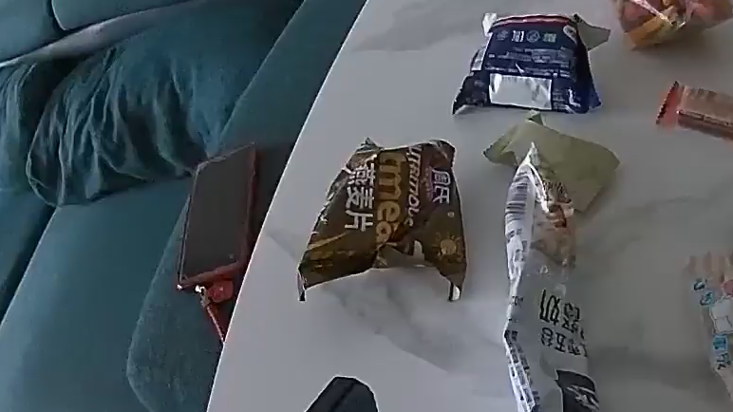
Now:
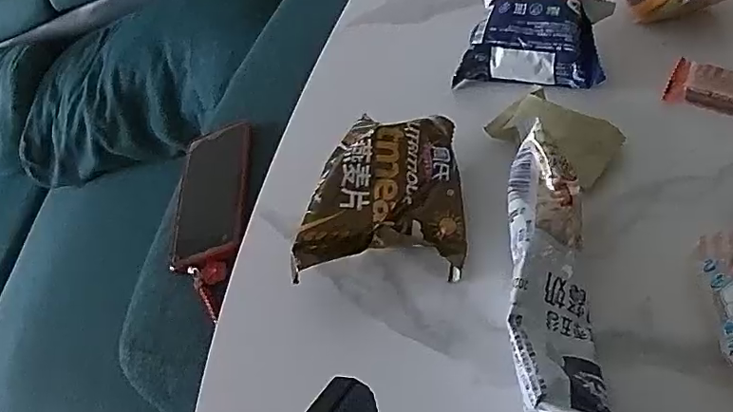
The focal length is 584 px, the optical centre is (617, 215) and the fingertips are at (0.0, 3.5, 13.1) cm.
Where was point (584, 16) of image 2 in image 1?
[580, 43]
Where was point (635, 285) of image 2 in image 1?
[628, 302]
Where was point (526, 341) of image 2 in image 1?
[521, 355]
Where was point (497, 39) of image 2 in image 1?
[495, 66]
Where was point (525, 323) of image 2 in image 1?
[520, 338]
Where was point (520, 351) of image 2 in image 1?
[515, 365]
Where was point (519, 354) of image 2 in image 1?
[515, 367]
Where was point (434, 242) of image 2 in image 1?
[434, 262]
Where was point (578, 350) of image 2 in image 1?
[572, 365]
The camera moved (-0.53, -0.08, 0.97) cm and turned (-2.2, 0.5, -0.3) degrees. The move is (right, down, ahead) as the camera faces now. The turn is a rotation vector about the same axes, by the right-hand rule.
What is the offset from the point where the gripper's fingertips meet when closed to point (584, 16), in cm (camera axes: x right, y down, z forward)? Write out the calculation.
Same point in image 1: (580, 43)
Lens distortion: small
With the camera's turn undone = (580, 43) rotated by (2.2, -0.5, 0.3) degrees = (575, 18)
Disparity in x = 575 - 584 = -9 px, too small to triangulate
Depth ≈ 31.9 cm
Right of the camera ≈ -1.9 cm
Down from the camera ≈ -11.4 cm
From the fingertips = (right, down, depth) - fingertips = (-1.9, -11.4, 31.9) - (0.0, 3.5, 13.1) = (-1.9, -14.9, 18.8) cm
Between the fingers? no
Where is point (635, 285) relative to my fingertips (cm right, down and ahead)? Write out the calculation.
Same point in image 1: (628, 302)
Lens distortion: small
With the camera's turn undone = (628, 302) rotated by (2.2, -0.5, 0.3) degrees = (622, 279)
Disparity in x = 622 - 635 = -13 px
Pixels from centre = 622 - 617 = 5 px
Depth = (focal length × move right - pixels from centre × move ahead) / disparity = (584 × (-0.53) - 5 × 0.97) / (-13) = (-309.52 - 4.85) / (-13) = -314.37 / (-13) = 24.2 cm
Right of the camera = (x - centre x) × depth / focal length = (635 - 617) × 24.2 / 584 = 0.7 cm
Down from the camera = (y - centre y) × depth / focal length = (285 - 215) × 24.2 / 584 = 2.9 cm
From the fingertips = (right, down, depth) - fingertips = (0.7, 2.9, 24.2) - (0.0, 3.5, 13.1) = (0.7, -0.6, 11.1) cm
Between the fingers? no
